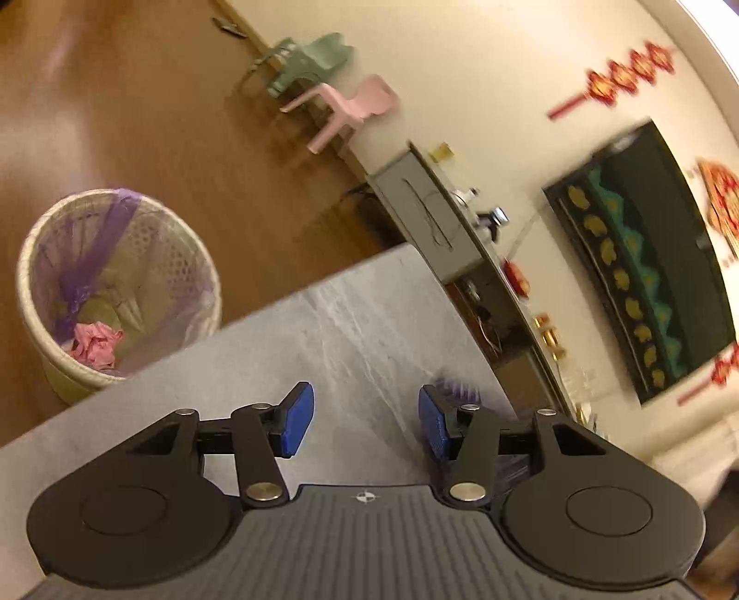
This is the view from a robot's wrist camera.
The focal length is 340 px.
**Question:** Need to know the nearer one: the green chair near (313, 56) or the point at (568, 117).
Options: the green chair near (313, 56) | the point at (568, 117)
**Answer:** the point at (568, 117)

**Question:** Compared with the grey low cabinet near (425, 216), is the woven waste bin near (116, 277) closer to the camera?
Options: Yes | No
**Answer:** Yes

**Question:** I need to know which is nearer the camera, the point at (92, 330) or the pink chair near (355, 105).
Options: the pink chair near (355, 105) | the point at (92, 330)
**Answer:** the point at (92, 330)

